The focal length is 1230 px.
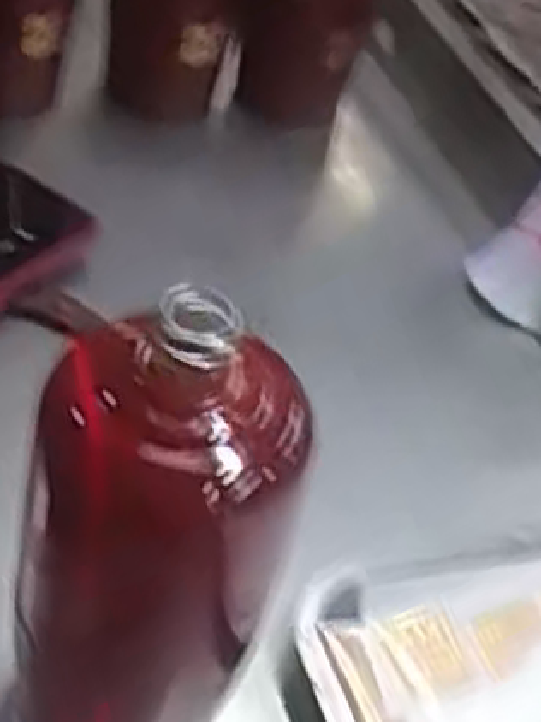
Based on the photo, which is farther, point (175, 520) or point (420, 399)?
point (420, 399)

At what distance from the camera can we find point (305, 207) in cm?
79.1

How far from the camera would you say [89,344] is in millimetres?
351

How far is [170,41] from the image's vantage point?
0.779 m

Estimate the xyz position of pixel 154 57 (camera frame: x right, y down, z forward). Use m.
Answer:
(-0.076, -0.198, 0.797)

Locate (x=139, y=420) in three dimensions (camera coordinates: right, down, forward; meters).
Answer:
(-0.037, 0.016, 0.345)

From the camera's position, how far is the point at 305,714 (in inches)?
17.76

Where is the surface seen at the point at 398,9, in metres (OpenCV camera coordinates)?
(0.091, -0.254, 0.894)

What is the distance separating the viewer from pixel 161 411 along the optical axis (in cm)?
34.2

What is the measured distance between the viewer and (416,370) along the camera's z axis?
0.657 m

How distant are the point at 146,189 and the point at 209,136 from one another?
0.072m

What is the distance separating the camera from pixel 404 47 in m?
0.933

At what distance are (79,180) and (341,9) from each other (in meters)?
0.201

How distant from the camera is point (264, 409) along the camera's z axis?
35.0cm

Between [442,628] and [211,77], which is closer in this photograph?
[442,628]

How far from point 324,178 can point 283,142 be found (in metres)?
0.038

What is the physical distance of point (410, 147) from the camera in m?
1.018

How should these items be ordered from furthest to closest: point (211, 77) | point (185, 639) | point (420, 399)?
point (211, 77) > point (420, 399) > point (185, 639)

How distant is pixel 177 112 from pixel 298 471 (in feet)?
1.608

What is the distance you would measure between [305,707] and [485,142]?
2.152 feet

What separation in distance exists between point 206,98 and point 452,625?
42.2 centimetres

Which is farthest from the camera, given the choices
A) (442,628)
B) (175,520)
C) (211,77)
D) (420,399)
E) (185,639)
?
(211,77)
